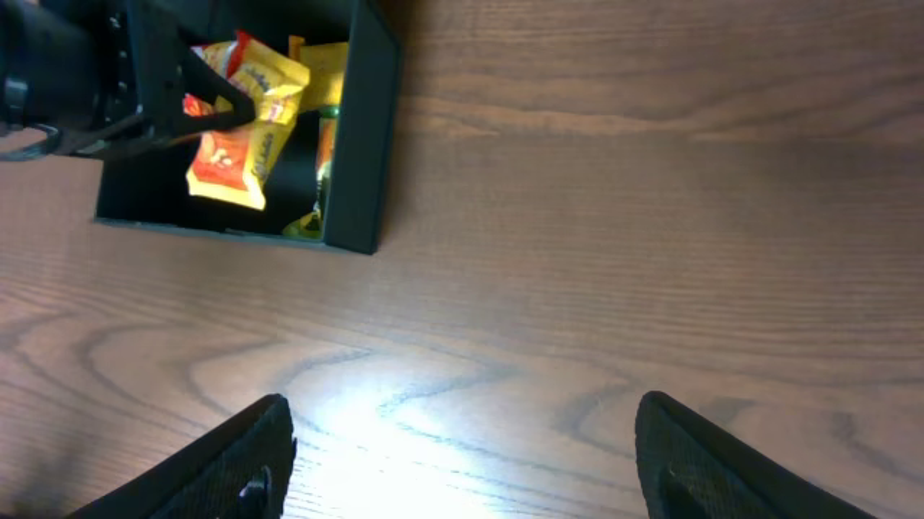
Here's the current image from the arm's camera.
Q1. Which way should the wrist camera pan, right or left, to bring the packet @ 238,152 to the middle of the image?
A1. left

Q2. To bring the packet @ 238,152 to the middle of the view, should the viewport pan right or left?
A2. left

